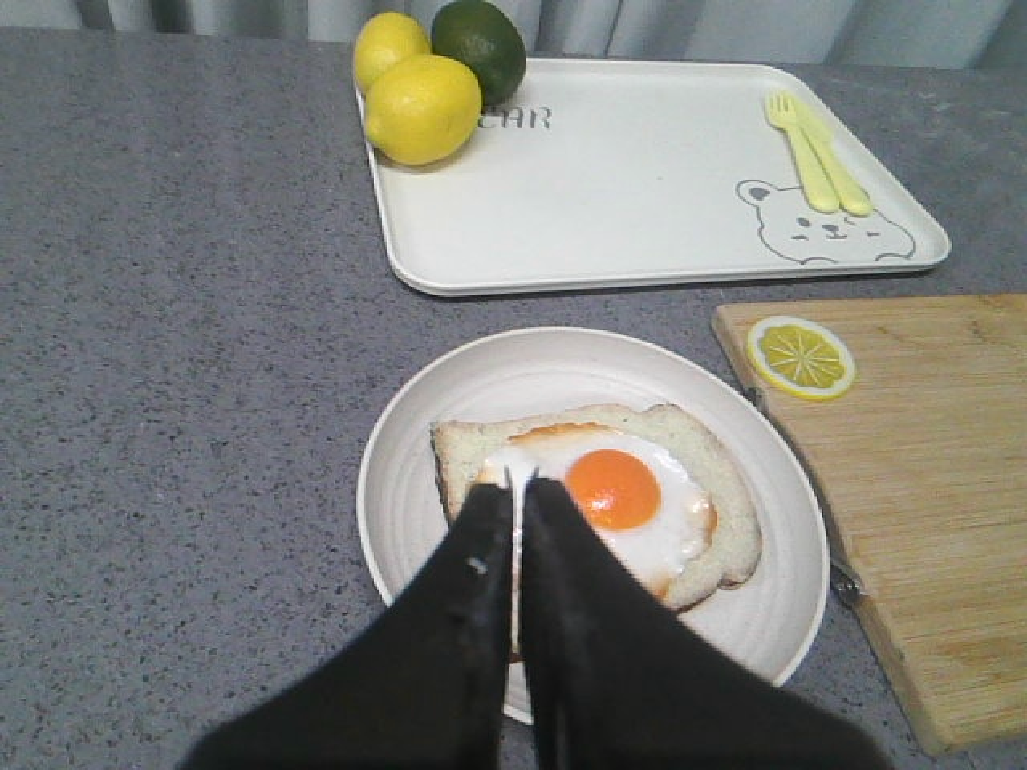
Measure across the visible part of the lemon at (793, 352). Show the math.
Real size ≈ 5.9 cm
Opposite edges: (749, 331), (852, 382)
Apparent size = sqrt((852 - 749)^2 + (382 - 331)^2) = 115 px
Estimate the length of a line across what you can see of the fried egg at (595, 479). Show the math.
Real size ≈ 9.0 cm
Opposite edges: (524, 433), (703, 549)
Apparent size = sqrt((703 - 524)^2 + (549 - 433)^2) = 213 px
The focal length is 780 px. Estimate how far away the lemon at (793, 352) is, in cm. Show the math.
Depth = focal length * real size / apparent size = 780 * 5.9 / 115 = 40.0 cm
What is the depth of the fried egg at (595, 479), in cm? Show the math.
Depth = focal length * real size / apparent size = 780 * 9.0 / 213 = 33.0 cm
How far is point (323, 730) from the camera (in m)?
0.061
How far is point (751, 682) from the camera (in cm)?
6.8
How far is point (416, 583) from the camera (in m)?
0.088
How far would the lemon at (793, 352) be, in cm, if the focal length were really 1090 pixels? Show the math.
Depth = focal length * real size / apparent size = 1090 * 5.9 / 115 = 55.9 cm
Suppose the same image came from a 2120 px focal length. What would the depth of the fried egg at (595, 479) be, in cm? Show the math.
Depth = focal length * real size / apparent size = 2120 * 9.0 / 213 = 89.6 cm
